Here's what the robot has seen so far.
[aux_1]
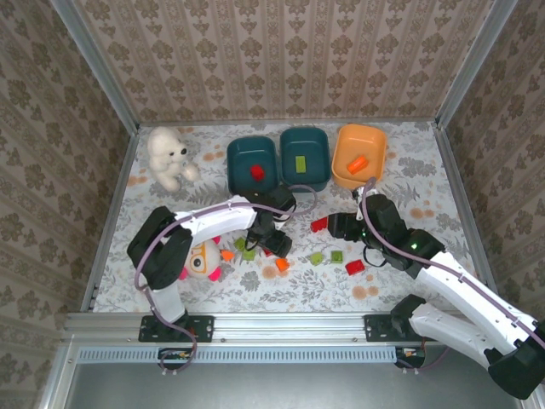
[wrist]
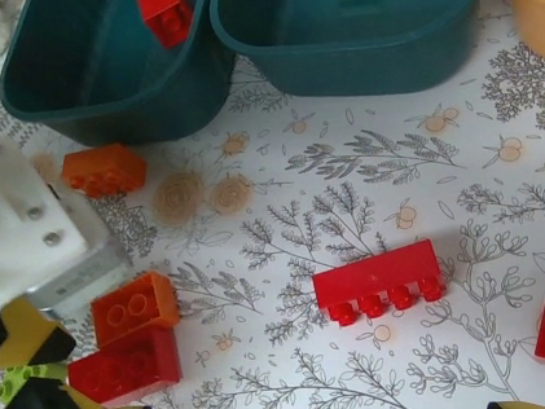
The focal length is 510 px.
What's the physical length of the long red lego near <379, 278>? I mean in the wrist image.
62 millimetres.
